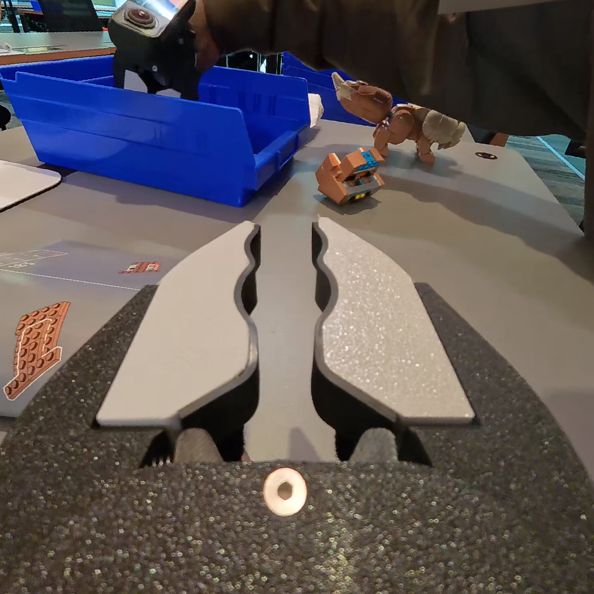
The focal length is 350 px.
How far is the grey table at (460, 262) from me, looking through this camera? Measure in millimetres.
321 mm
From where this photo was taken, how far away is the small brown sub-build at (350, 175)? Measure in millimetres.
359 mm
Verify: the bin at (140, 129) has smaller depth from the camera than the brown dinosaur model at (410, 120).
yes
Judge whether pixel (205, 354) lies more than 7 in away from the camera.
no
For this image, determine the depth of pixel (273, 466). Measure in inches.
2.2 in
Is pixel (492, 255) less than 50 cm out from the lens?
yes
